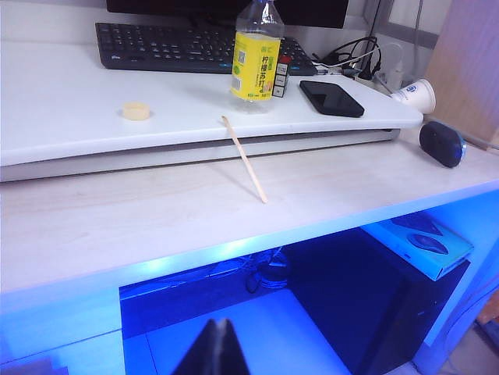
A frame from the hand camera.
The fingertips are 114 millimeters off the table.
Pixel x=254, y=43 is 101 millimeters above the table.
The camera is 198 millimeters above the table.
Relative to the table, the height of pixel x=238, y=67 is 64 millimeters.
